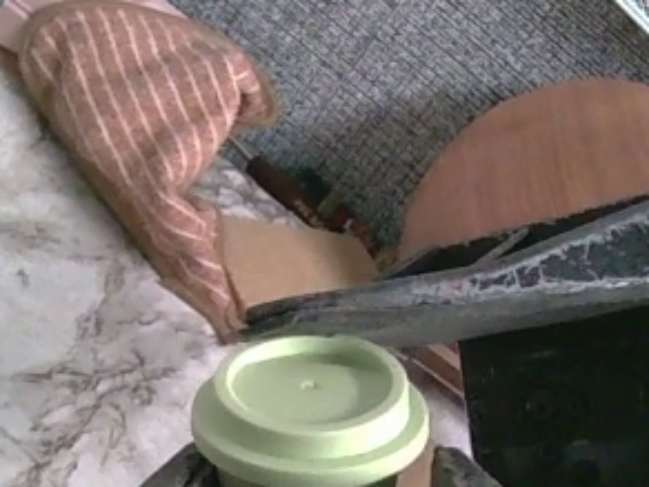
Estimate the distance from the camera to the surface at (30, 34). 58.2cm
Seen from the camera, which is farther off, the surface at (63, 227) or the surface at (496, 36)? the surface at (496, 36)
what is distance between the surface at (30, 34) and the surface at (541, 165) 34.4cm
Nearer to camera: the surface at (541, 165), or the surface at (225, 461)? the surface at (225, 461)
